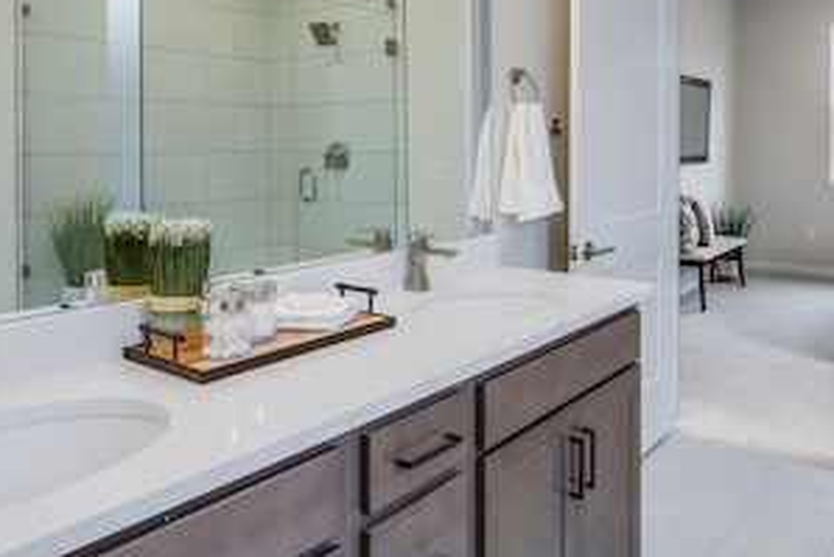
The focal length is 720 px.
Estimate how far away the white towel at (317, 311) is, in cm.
141.7
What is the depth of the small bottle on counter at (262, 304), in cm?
131.2
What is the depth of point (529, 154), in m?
2.281
